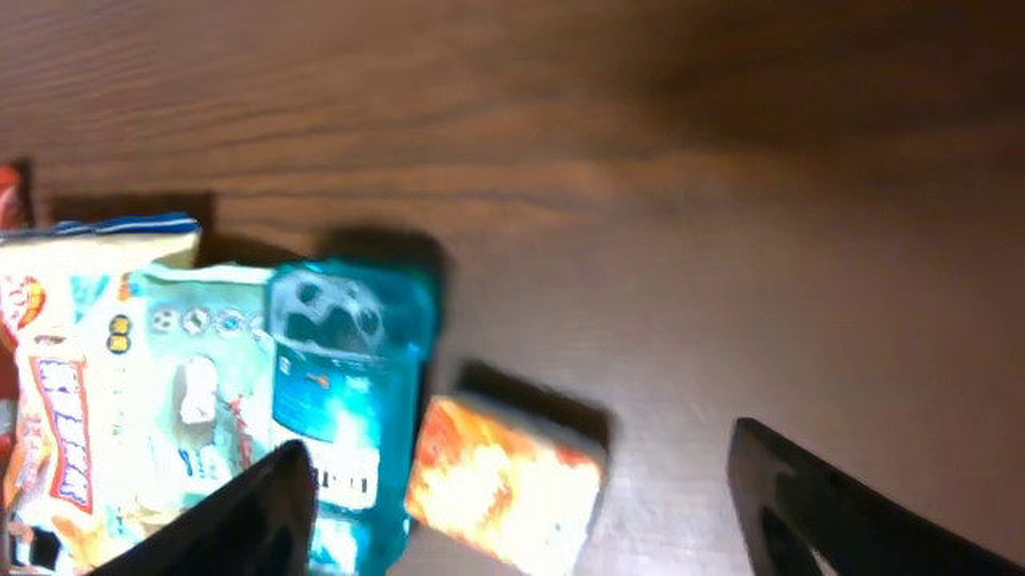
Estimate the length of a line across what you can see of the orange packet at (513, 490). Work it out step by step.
Physical size ~ 6.9 cm
Endpoints: (416, 457), (593, 518)
Size in the image = sqrt((593 - 416)**2 + (518 - 457)**2) = 187 px
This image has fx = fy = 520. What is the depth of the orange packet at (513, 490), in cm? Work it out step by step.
Depth = focal length * physical size / size in the image = 520 * 6.9 / 187 = 19.2 cm
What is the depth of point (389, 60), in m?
0.222
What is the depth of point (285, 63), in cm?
23.8
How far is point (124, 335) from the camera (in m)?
0.239
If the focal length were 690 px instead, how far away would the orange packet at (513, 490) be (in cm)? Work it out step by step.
Depth = focal length * physical size / size in the image = 690 * 6.9 / 187 = 25.5 cm
